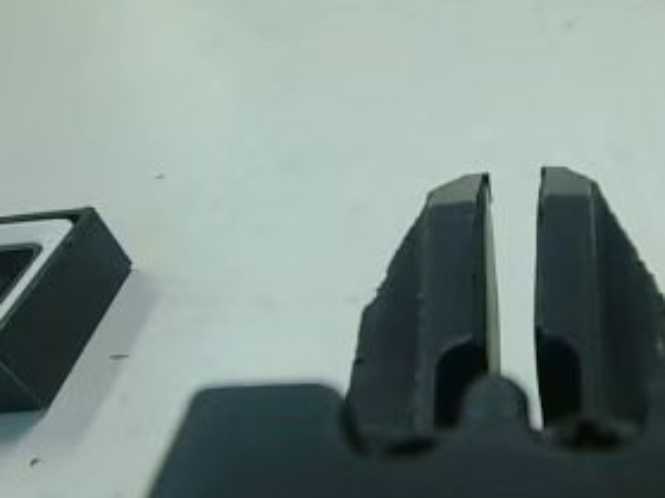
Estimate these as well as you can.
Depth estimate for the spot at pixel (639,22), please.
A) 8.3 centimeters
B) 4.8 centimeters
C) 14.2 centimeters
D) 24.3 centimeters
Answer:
D
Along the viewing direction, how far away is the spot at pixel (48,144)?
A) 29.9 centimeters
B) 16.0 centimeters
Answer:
A
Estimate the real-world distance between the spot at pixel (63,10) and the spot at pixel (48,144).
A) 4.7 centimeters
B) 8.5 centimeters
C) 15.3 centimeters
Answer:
C
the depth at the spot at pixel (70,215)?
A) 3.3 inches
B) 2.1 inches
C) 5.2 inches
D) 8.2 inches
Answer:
D
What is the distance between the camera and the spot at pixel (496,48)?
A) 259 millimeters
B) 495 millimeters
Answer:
A
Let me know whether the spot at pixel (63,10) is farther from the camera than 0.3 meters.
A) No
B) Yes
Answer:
B
